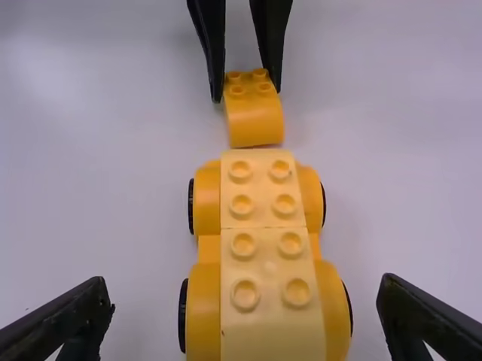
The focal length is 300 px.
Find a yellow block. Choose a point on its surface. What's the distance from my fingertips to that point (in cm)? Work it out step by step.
Where the fingertips would meet: pixel (244, 292), depth ≈ 9.5 cm
Yellow block: pixel (253, 109), depth ≈ 16.8 cm
Ahead = object depth - fingertip depth = 16.8 - 9.5 = 7.3 cm
Right of the fingertips ≈ 0.6 cm
Down from the fingertips ≈ -7.7 cm
Distance = sqrt(ahead^2 + right^2 + down^2) = sqrt(7.3^2 + 0.6^2 + (-7.7)^2) = 10.6 cm
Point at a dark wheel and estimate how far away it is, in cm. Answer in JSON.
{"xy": [349, 301], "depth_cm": 10.3}
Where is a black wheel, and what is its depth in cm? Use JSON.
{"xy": [183, 295], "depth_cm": 10.3}
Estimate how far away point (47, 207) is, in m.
0.154
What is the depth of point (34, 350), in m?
0.063
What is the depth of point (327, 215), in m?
0.156
